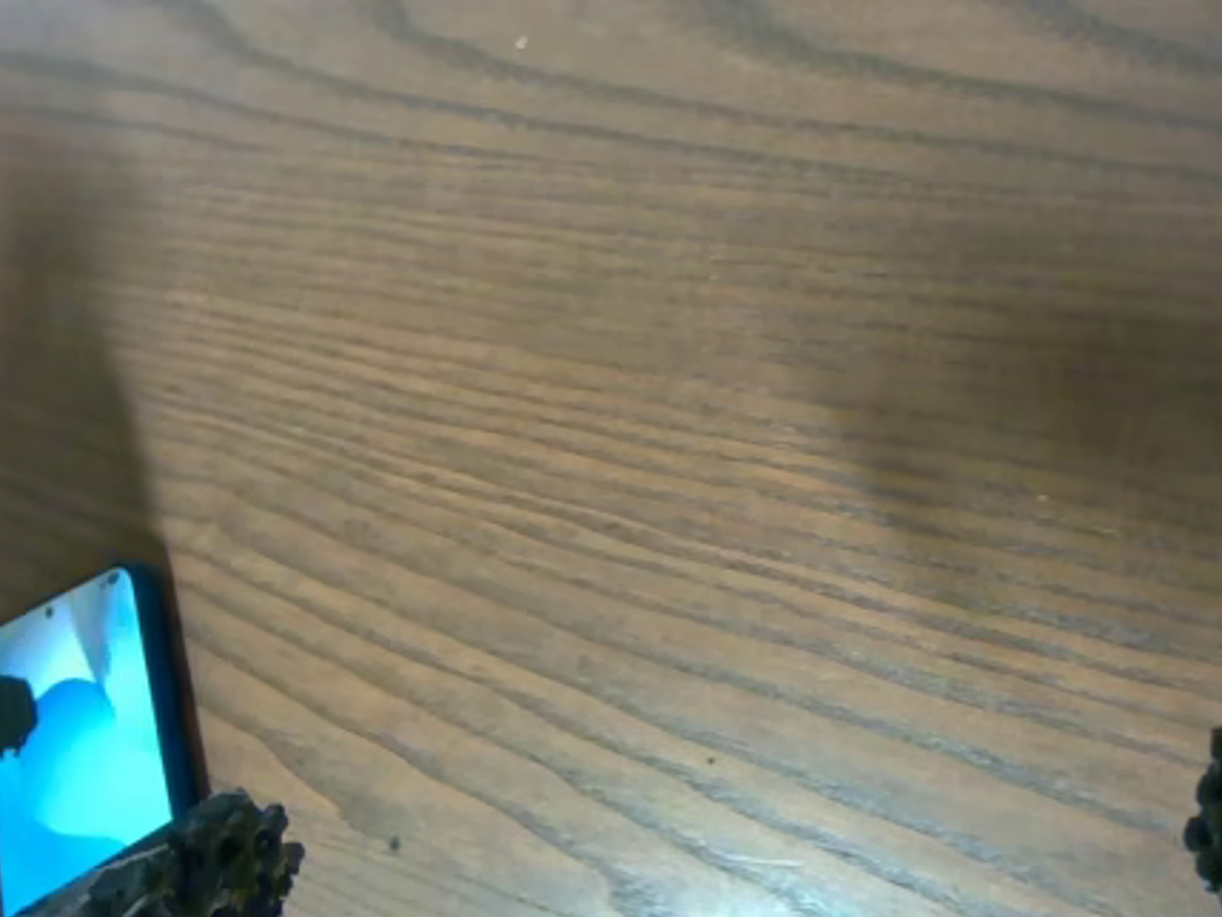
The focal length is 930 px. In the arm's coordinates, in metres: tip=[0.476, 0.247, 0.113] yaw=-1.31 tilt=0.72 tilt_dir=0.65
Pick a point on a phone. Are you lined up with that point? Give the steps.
Phone: pixel (98, 781)
Going straight down, the gripper lands at: (873, 783)
Offset right in the image ~ -0.223 m
Offset up in the image ~ -0.007 m
Image right, in the arm's axes = (cos(yaw), sin(yaw)) = (cos(-1.31), sin(-1.31)) = (0.258, -0.966)
Image up, in the arm's axes = (-sin(yaw), cos(yaw)) = (0.966, 0.258)
Move = offset right * image right + offset up * image up = -0.223 * (0.258, -0.966) + (-0.007) * (0.966, 0.258) = (-0.064, 0.214) m
Goal = tip + move = (0.476, 0.247) + (-0.064, 0.214) = (0.412, 0.461) m
Length of the move = sqrt((-0.064)**2 + 0.214**2) = 0.223 m
Lined up (within 0.02 m)? 0.223 >= 0.02, so no
